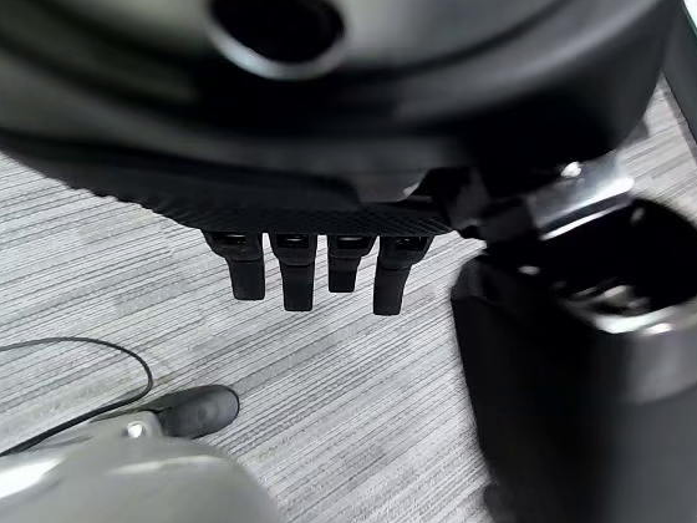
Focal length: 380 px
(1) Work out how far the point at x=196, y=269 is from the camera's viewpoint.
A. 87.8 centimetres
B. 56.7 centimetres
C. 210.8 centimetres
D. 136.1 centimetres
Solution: B
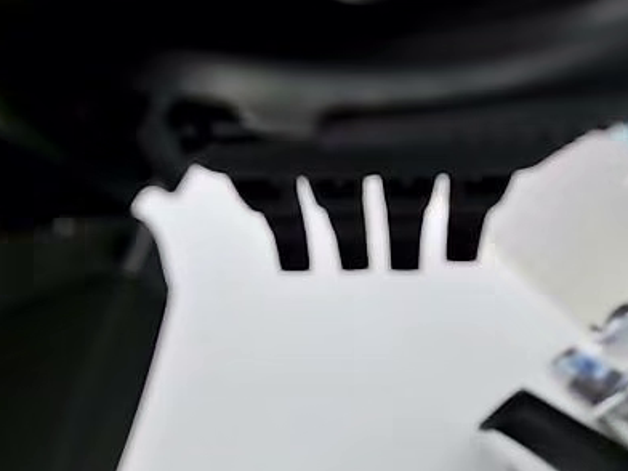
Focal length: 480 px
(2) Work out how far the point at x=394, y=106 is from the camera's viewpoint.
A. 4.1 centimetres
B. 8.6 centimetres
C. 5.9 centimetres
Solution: C
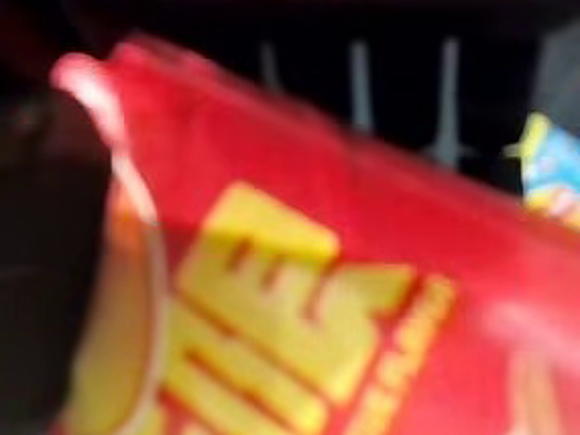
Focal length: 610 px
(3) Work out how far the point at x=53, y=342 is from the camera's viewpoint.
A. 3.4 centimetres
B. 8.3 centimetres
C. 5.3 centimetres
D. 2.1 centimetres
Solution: B
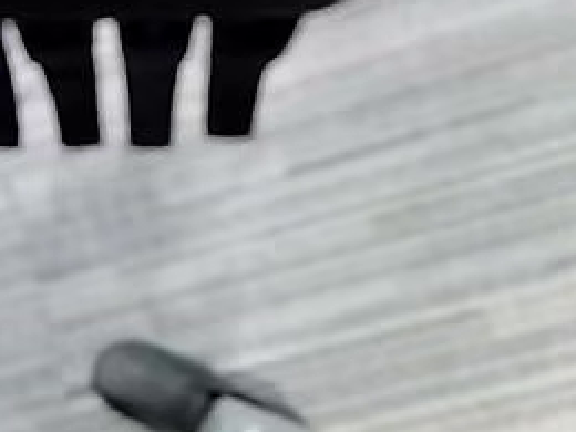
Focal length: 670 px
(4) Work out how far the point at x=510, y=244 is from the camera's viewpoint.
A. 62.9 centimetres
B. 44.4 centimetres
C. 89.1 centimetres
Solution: A
